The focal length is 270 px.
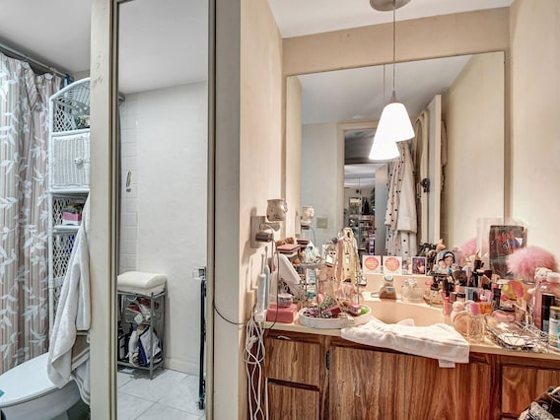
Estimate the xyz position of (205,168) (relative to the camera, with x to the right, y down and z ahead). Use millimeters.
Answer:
(-348, -196, 1265)

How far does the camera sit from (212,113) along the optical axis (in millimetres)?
1235

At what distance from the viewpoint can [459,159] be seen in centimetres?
167

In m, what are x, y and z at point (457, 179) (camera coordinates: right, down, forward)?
(1.08, -0.18, 1.67)

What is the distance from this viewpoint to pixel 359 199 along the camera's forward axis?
1815mm

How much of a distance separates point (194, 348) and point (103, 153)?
1.09 m

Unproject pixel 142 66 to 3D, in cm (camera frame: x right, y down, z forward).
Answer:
(-69, -72, 136)

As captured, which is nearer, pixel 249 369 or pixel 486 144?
pixel 249 369

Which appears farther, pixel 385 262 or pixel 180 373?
pixel 385 262

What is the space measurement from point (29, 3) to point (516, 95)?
2770 millimetres

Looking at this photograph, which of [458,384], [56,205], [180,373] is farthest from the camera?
[56,205]

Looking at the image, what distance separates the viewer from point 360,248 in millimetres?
1759

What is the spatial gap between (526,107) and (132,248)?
7.03ft

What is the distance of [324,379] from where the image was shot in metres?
1.25

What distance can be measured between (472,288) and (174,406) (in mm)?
1541

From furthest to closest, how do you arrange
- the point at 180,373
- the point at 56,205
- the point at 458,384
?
the point at 56,205
the point at 180,373
the point at 458,384

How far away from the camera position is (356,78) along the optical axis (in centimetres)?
176

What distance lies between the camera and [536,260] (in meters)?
1.26

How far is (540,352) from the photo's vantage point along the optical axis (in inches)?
41.0

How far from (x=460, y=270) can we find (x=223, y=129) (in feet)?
4.56

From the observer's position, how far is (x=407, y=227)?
1734mm

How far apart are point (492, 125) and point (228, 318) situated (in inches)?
69.8

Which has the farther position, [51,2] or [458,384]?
[51,2]
